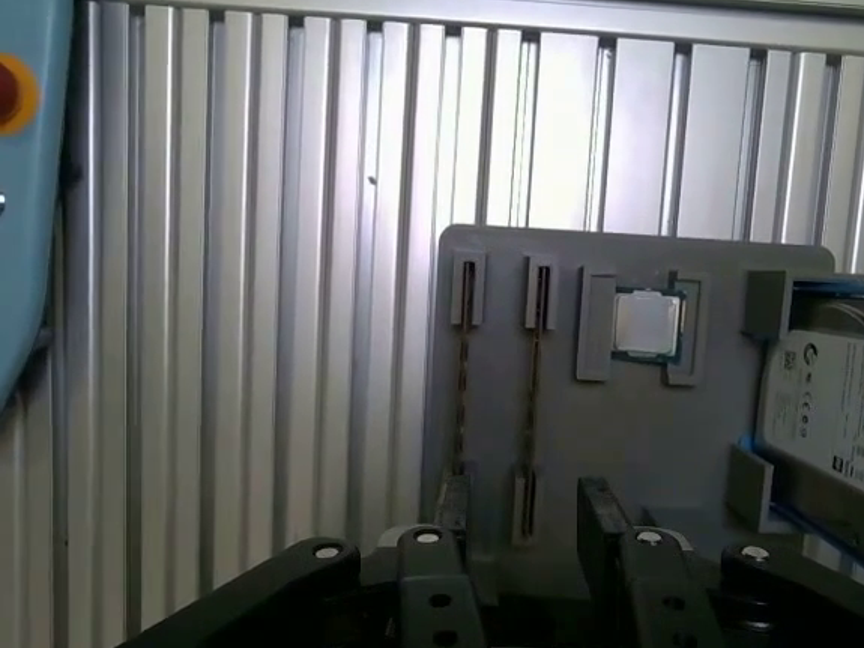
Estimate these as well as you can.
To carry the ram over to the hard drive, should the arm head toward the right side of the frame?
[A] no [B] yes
B
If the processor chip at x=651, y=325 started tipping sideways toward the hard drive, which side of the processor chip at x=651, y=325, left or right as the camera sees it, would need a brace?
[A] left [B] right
B
